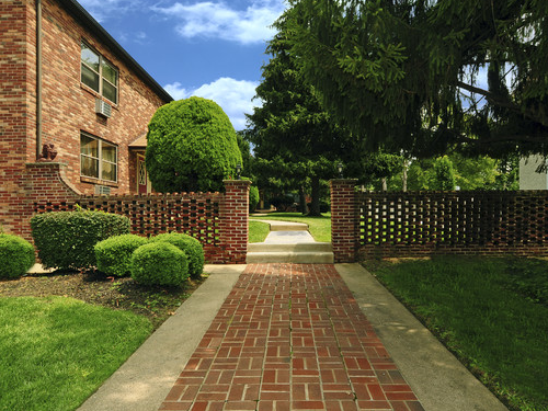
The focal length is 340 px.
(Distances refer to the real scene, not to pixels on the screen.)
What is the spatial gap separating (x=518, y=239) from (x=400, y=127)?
4909 millimetres

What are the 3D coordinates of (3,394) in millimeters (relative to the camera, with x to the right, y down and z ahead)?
(-2151, 1501, 2711)

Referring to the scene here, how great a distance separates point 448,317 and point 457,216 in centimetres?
475

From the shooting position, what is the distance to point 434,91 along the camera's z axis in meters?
5.09

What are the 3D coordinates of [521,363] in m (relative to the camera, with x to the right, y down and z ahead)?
(2.30, 1.47, 3.13)

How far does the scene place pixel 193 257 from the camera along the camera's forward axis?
20.3ft

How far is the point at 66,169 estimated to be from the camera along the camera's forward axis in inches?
382

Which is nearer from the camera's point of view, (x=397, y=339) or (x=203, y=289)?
(x=397, y=339)

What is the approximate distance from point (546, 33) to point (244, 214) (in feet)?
19.7

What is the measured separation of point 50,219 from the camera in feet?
21.1

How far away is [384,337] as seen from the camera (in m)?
3.85

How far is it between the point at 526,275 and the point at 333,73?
16.8 ft

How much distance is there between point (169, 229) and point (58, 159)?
420 cm

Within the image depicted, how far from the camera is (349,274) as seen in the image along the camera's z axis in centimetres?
678

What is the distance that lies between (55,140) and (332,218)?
25.7ft

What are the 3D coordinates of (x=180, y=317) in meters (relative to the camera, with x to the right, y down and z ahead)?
(-1.25, 1.49, 4.51)

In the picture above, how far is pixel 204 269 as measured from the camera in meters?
7.42

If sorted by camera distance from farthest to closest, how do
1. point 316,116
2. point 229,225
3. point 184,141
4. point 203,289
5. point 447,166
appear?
point 447,166
point 316,116
point 184,141
point 229,225
point 203,289

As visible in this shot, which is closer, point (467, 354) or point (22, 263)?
point (467, 354)

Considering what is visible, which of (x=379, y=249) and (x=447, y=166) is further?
(x=447, y=166)

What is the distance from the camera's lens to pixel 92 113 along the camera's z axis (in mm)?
11165

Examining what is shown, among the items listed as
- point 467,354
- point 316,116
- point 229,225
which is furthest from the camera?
point 316,116

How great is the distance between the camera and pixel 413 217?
8.30m
